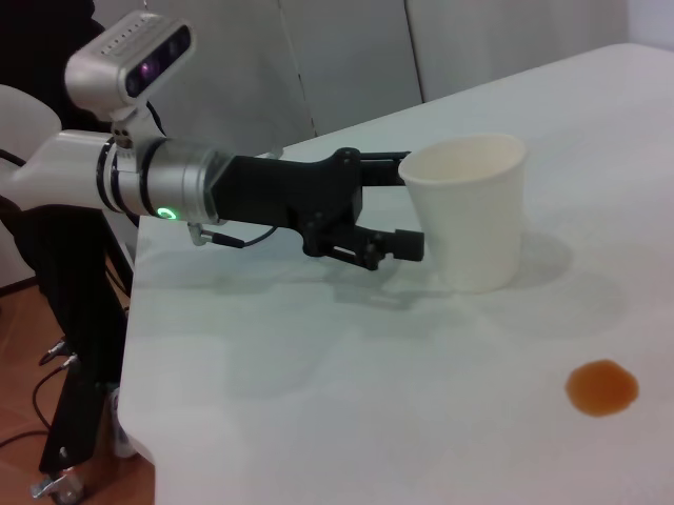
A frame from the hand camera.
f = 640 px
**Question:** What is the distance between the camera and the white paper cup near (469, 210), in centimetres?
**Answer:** 36.3 cm.

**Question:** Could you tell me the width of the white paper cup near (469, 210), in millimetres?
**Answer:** 63 mm.

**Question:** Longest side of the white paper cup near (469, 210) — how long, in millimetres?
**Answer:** 98 mm.

